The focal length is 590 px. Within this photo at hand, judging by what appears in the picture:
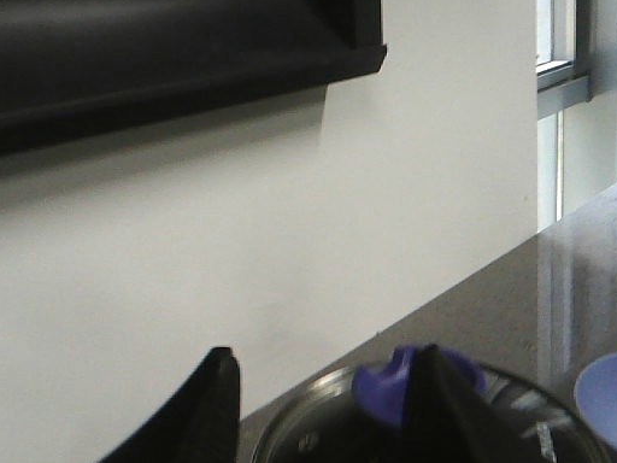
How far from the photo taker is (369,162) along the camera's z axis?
0.616m

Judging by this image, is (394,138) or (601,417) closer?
(601,417)

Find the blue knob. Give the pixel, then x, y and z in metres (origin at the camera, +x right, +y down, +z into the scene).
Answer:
(388, 387), at (0.037, 0.072, 0.276)

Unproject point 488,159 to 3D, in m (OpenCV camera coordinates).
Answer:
(0.235, -0.094, 0.769)

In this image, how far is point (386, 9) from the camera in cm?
59.0

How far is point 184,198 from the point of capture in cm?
47.7

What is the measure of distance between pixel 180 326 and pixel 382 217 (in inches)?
10.10

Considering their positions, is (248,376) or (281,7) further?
(248,376)

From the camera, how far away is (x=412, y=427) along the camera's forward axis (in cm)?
10.6

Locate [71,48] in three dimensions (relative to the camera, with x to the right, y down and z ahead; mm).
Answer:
(-145, -112, 370)

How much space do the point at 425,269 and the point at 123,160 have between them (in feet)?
1.332

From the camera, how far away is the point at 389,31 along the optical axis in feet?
1.970

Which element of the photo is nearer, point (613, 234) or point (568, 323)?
point (568, 323)

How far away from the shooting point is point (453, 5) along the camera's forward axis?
66.1 centimetres

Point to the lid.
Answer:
(338, 462)

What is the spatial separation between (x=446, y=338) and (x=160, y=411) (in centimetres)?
59.6

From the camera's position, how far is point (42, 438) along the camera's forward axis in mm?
438

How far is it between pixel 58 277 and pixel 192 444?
377 mm

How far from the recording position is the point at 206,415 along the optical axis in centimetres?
8.6
